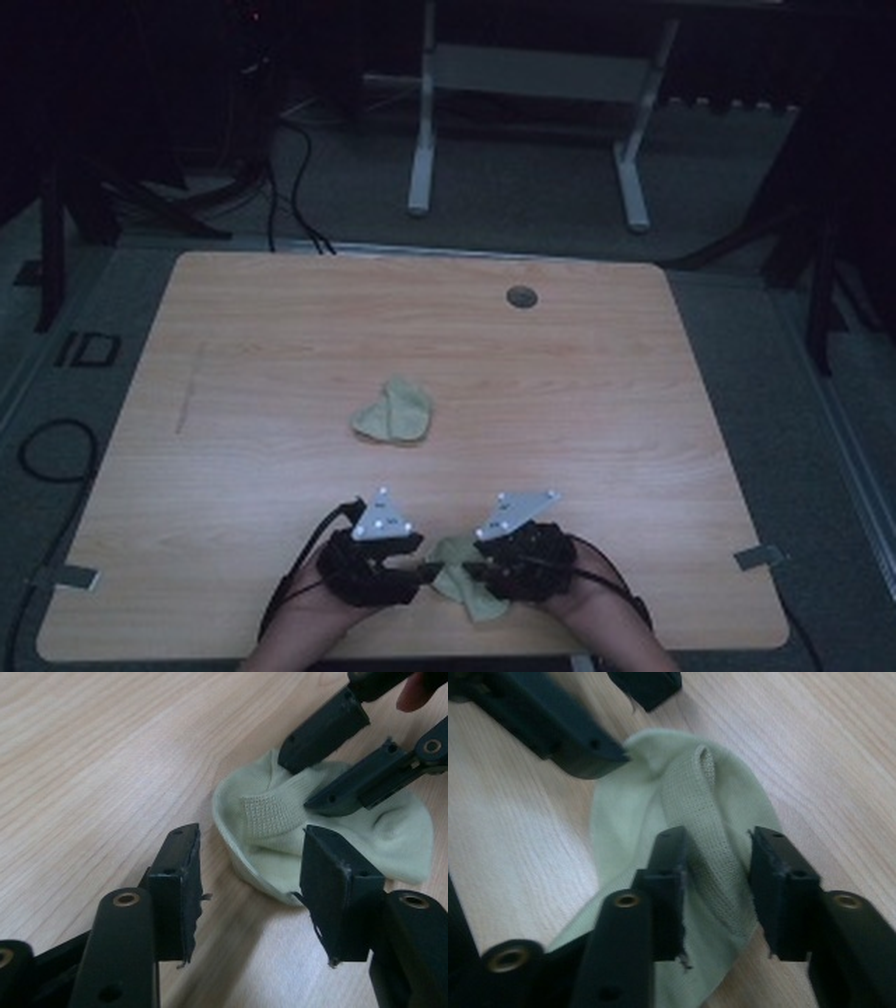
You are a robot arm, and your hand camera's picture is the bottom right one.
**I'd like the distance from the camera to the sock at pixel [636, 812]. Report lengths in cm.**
~12.9 cm.

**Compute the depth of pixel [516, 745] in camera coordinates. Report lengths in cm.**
~14.5 cm.

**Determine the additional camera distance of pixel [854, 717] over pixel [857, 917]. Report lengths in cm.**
~7.6 cm.

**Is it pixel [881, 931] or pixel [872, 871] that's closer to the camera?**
Pixel [881, 931].

